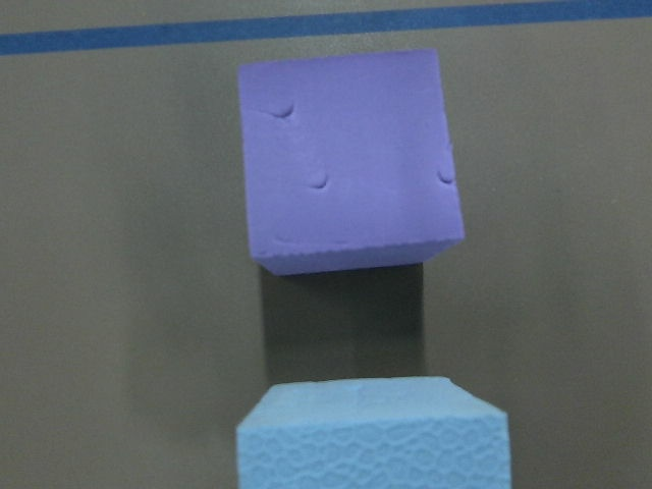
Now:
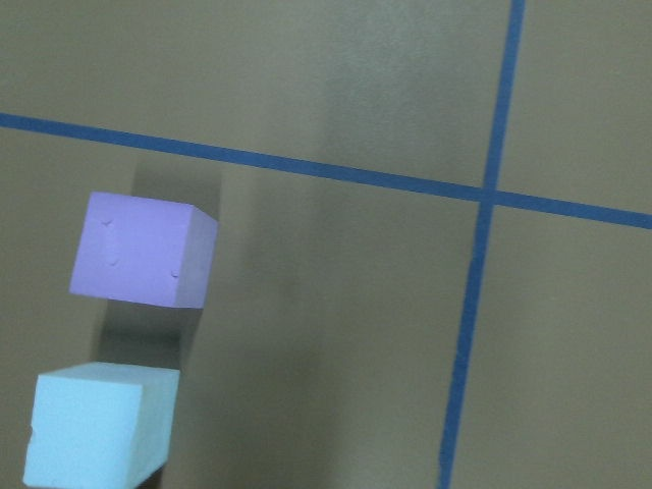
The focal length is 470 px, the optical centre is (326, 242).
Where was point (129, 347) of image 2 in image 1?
[319, 358]
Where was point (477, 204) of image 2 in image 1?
out of view
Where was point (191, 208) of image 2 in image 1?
[434, 55]
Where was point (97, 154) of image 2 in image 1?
[176, 63]
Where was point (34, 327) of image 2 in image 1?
[144, 366]
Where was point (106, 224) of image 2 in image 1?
[284, 116]
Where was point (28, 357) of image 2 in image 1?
[147, 419]
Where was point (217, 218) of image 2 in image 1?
hidden
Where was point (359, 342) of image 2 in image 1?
out of view
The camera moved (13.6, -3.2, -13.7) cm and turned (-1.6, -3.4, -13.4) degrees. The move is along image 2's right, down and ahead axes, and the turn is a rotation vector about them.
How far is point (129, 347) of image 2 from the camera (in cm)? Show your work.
In image 1: (319, 358)
Lens distortion: small
Corrected for the turn = (319, 358) rotated by (1.6, 3.4, 13.4) degrees = (322, 343)
Disparity in x = 322 - 129 = 193 px
Pixels from centre = 322 - 326 = -4 px
Depth = (focal length * move right - pixels from centre * move ahead) / disparity = (470 * 13.6 - (-4) * (-13.7)) / 193 = (6392 - 54.8) / 193 = 6337.2 / 193 = 32.8 cm
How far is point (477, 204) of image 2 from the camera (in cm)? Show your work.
In image 1: out of view, so can't triangulate
Depth: about 33.6 cm
